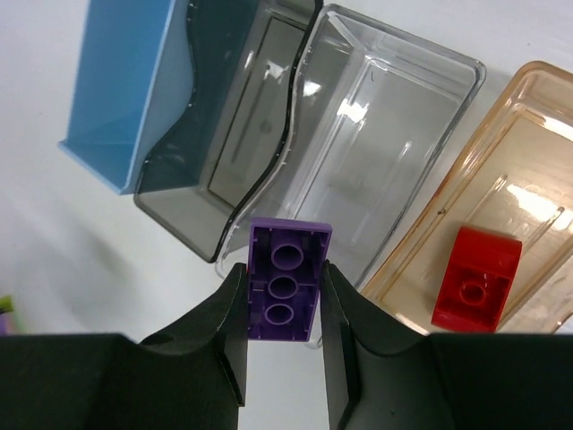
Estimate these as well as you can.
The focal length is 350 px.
**Question:** Could you say whether the red lego at pixel x=484, y=259 or the purple brick at pixel x=287, y=250 is closer to the end effector tips?
**Answer:** purple brick

**Question:** With respect to the gripper, is the blue bin at pixel x=134, y=82 located on the left or on the right?
**Answer:** left

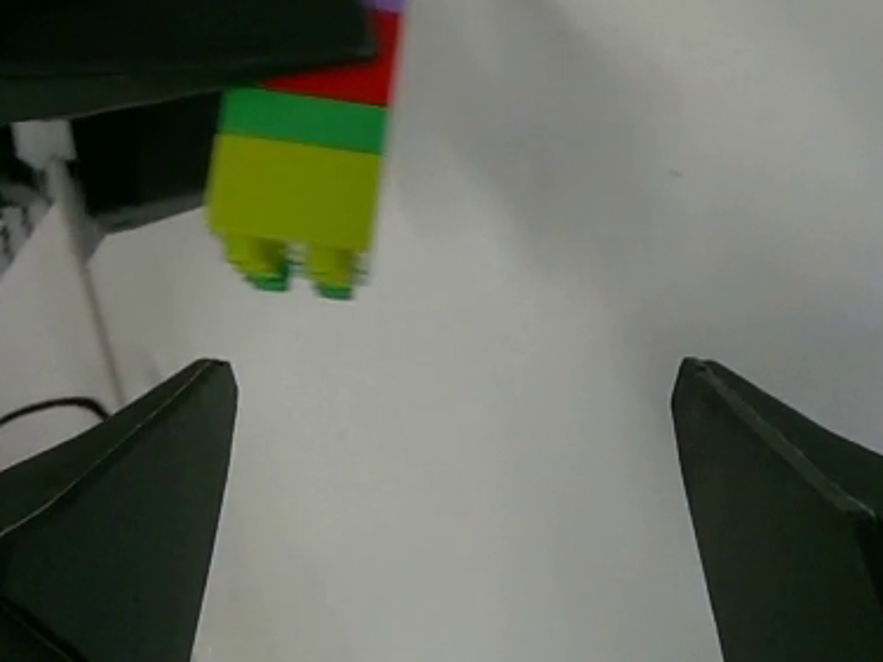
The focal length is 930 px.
**Question:** With respect to the gripper, is the yellow-green brick at pixel x=273, y=188 located on the left or on the right?
**Answer:** left

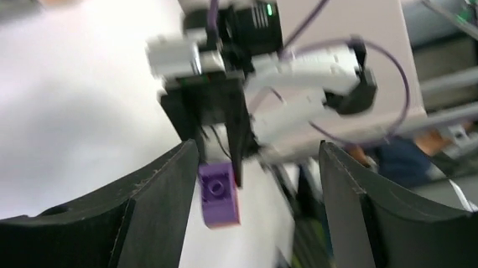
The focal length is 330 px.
**Question:** With respect to the gripper, is the purple brick at pixel x=216, y=179 located on the left or on the right?
**Answer:** left

